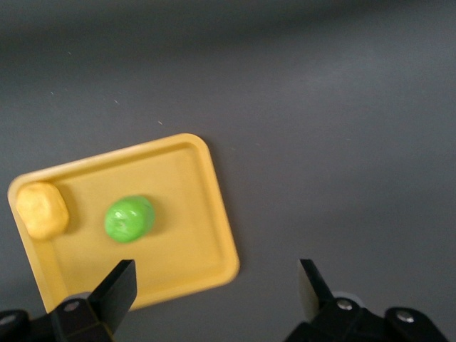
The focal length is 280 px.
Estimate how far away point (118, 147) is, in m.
0.475
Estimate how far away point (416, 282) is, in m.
0.534
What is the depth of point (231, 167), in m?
0.492
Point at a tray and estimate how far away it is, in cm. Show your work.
Pixel: (207, 214)
Endpoints: (27, 256), (223, 203)
Span in pixels = √((223 − 27)² + (256 − 203)²) = 203 px
Physical span ≈ 33.7 cm
Distance = focal length × physical span ÷ span in pixels = 280 × 33.7 ÷ 203 = 46.5 cm
